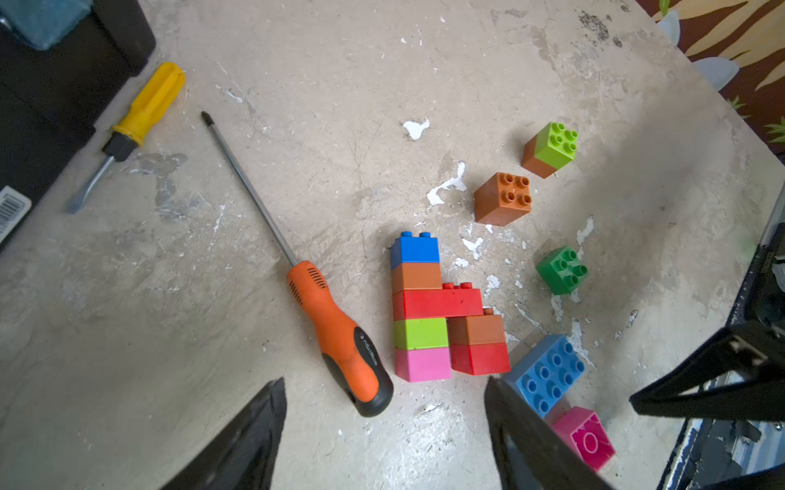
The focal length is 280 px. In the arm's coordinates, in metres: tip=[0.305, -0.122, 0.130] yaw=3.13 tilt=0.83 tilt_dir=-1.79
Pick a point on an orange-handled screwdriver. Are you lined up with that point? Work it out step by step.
Orange-handled screwdriver: pixel (339, 335)
Where the gripper would land if lowered straight down: (358, 372)
Error right in the image ≈ -0.013 m
Error up in the image ≈ 0.021 m
Image right, in the arm's axes = (cos(yaw), sin(yaw)) = (cos(3.13), sin(3.13)) = (-1.000, 0.012)
Image up, in the arm's axes = (-sin(yaw), cos(yaw)) = (-0.012, -1.000)
Move = error right × image right + error up × image up = -0.013 × (-1.000, 0.012) + 0.021 × (-0.012, -1.000) = (0.013, -0.021) m
Goal = tip + move = (0.305, -0.122) + (0.013, -0.021) = (0.318, -0.143) m
Length of the move = √(0.013² + (-0.021)²) = 0.025 m
Lined up (within 0.02 m)? 0.025 ≥ 0.02, so no
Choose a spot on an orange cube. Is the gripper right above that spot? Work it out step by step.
Orange cube: pixel (503, 198)
Where the gripper would land if lowered straight down: (358, 372)
Error right in the image ≈ 0.119 m
Error up in the image ≈ 0.126 m
Image right, in the arm's axes = (cos(yaw), sin(yaw)) = (cos(3.13), sin(3.13)) = (-1.000, 0.012)
Image up, in the arm's axes = (-sin(yaw), cos(yaw)) = (-0.012, -1.000)
Move = error right × image right + error up × image up = 0.119 × (-1.000, 0.012) + 0.126 × (-0.012, -1.000) = (-0.121, -0.125) m
Goal = tip + move = (0.305, -0.122) + (-0.121, -0.125) = (0.184, -0.247) m
Length of the move = √((-0.121)² + (-0.125)²) = 0.174 m
Lined up (within 0.02 m)? 0.174 ≥ 0.02, so no
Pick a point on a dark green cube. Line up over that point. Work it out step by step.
Dark green cube: pixel (562, 268)
Where the gripper would land if lowered straight down: (358, 372)
Error right in the image ≈ 0.186 m
Error up in the image ≈ 0.077 m
Image right, in the arm's axes = (cos(yaw), sin(yaw)) = (cos(3.13), sin(3.13)) = (-1.000, 0.012)
Image up, in the arm's axes = (-sin(yaw), cos(yaw)) = (-0.012, -1.000)
Move = error right × image right + error up × image up = 0.186 × (-1.000, 0.012) + 0.077 × (-0.012, -1.000) = (-0.187, -0.075) m
Goal = tip + move = (0.305, -0.122) + (-0.187, -0.075) = (0.118, -0.197) m
Length of the move = √((-0.187)² + (-0.075)²) = 0.201 m
Lined up already (within 0.02 m)? 0.201 ≥ 0.02, so no
